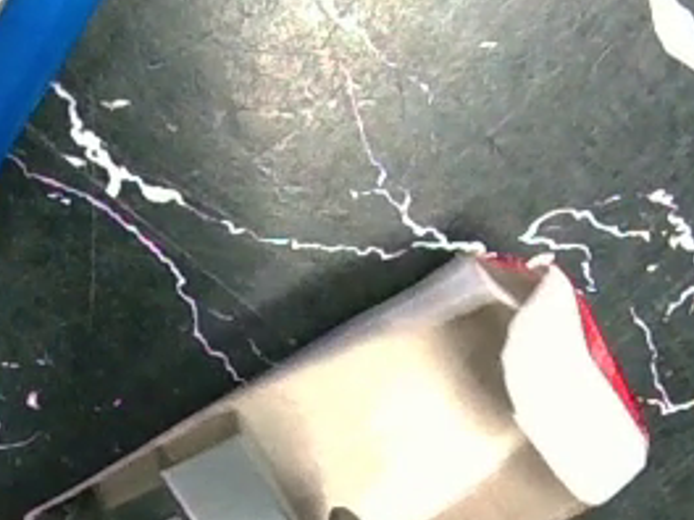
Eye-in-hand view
For this image, determine the depth of the point at (59,216). (Unit: centimetres) Tell me briefly. Answer: Roughly 12.7 cm from the viewpoint.
Quick sanity check: the point at (682,164) more than 20 cm out from the camera? Yes or no? Answer: No
What's the depth to the point at (206,87), in centimetres? Answer in a sentence. Answer: That's 12.7 cm.
How far is the point at (358,253) from me, looking through this camera, in centimetres? Tell me briefly. Answer: 14.1 cm, roughly.
Need depth of the point at (393,193) from the camera. (Unit: centimetres) Answer in a sentence. Answer: The point at (393,193) sits about 13.9 cm away.
I want to know how far the point at (555,111) is from the camera. (Unit: centimetres) Answer in a sentence. Answer: I'd say 14.2 cm.
From the camera's point of view, is the point at (193,340) more than 6 cm away? Yes or no? Answer: Yes
